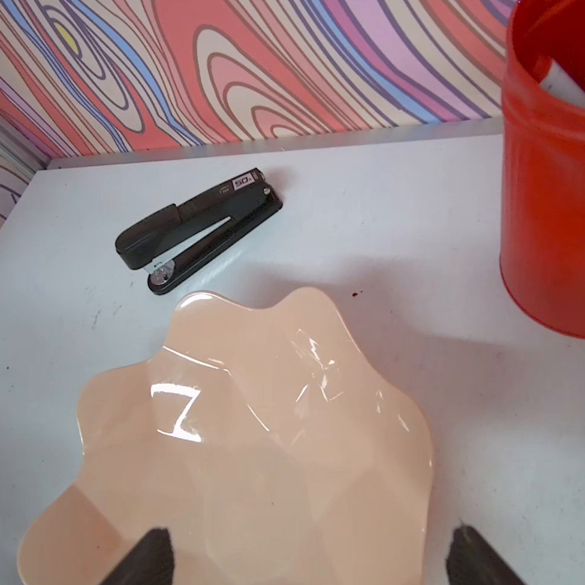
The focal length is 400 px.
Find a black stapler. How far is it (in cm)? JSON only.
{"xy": [238, 202], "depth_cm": 36.8}
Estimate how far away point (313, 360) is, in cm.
26.2
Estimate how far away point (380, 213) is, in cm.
33.8
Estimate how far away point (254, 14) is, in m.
0.355
